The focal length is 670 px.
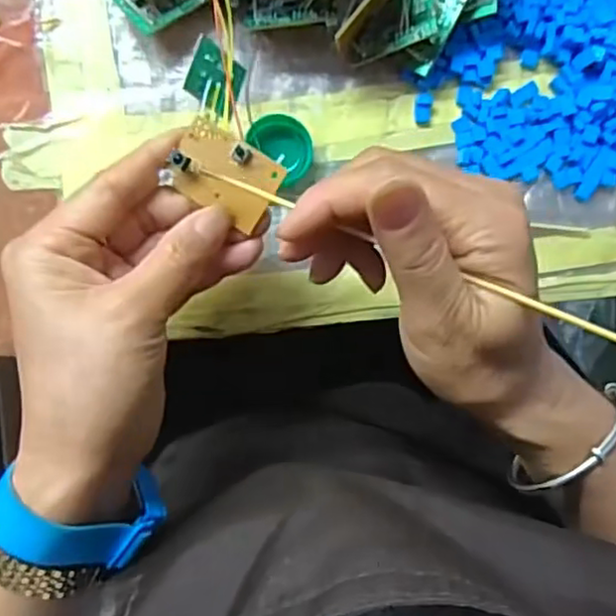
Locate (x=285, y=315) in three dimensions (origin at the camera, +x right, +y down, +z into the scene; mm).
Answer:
(-11, 5, 333)

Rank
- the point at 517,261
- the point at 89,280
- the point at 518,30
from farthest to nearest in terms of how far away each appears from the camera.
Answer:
1. the point at 518,30
2. the point at 89,280
3. the point at 517,261

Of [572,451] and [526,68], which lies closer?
[572,451]

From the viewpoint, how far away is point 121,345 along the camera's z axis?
0.755ft

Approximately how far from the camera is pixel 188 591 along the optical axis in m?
0.195

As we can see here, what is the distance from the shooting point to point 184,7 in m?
0.322

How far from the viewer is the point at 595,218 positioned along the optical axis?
34.9 centimetres

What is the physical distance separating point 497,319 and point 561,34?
19.3cm

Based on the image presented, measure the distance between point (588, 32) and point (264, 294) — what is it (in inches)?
8.13

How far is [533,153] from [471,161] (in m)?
0.032

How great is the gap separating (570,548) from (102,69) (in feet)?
0.966

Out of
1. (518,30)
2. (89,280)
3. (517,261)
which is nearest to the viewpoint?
(517,261)

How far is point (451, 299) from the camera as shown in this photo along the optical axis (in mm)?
217

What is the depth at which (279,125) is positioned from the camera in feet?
1.070

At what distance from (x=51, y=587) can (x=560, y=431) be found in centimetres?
20.6

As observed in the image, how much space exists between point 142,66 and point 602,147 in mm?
234

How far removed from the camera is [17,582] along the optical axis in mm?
239

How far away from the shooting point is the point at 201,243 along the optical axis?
0.257m

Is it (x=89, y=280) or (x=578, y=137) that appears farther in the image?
(x=578, y=137)

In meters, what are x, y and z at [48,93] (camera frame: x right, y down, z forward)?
(-0.126, -0.103, 0.330)

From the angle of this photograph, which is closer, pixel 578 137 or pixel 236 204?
pixel 236 204

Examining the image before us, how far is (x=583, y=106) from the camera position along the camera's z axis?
341 millimetres

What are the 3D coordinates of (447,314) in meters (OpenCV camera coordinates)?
(0.046, 0.003, 0.220)
